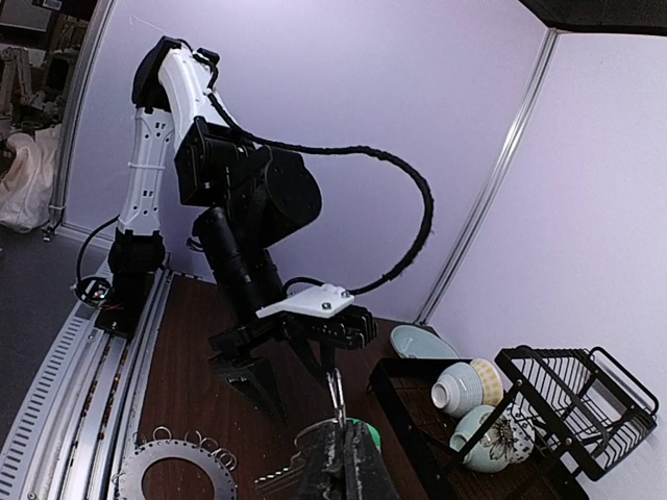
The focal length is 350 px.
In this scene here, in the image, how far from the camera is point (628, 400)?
396 mm

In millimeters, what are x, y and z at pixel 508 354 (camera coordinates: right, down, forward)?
(211, 133, 390)

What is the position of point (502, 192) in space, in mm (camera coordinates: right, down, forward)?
(436, -145, 859)

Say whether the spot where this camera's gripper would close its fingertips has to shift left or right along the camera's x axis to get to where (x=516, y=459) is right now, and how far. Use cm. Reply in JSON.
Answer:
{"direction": "right", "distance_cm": 29.9}

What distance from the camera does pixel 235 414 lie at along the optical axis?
45.5 centimetres

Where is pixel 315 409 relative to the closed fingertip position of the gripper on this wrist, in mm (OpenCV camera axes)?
(-38, 206, 434)

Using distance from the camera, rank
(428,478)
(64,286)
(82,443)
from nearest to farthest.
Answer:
(82,443), (428,478), (64,286)

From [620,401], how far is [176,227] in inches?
36.01

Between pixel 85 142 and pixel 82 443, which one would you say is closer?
pixel 82 443

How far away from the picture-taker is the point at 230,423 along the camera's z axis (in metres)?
0.43

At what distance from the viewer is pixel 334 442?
0.08 m

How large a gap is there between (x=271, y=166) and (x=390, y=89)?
583 mm

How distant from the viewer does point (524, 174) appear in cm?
79.7

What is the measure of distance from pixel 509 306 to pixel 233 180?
0.71 metres

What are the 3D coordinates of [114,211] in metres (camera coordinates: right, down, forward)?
(-0.500, -0.079, 0.680)

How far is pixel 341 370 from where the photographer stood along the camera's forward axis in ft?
2.12

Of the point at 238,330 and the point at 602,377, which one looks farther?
the point at 602,377

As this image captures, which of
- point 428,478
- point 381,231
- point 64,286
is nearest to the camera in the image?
point 428,478

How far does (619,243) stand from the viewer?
529 millimetres

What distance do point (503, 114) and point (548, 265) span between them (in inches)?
16.42

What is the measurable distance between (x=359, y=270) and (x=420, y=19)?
25.05 inches

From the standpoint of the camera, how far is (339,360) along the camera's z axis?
670 millimetres

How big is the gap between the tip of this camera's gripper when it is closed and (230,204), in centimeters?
22.7

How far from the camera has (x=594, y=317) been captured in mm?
545

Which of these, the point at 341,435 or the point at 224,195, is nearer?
the point at 341,435

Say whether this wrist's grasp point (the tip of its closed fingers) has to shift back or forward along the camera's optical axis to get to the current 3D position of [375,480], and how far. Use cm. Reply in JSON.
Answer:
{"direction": "back", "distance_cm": 3.0}

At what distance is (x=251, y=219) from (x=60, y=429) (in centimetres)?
35.9
